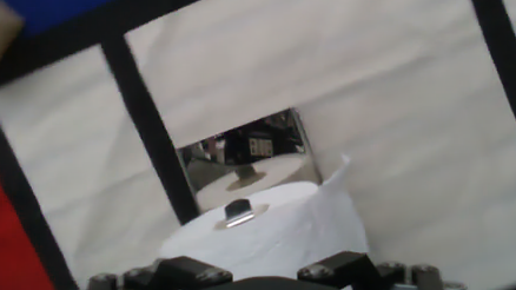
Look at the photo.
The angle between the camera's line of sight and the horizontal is 79°.
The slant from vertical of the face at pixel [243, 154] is 88°.
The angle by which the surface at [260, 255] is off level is 22°.
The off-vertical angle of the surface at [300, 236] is 47°.
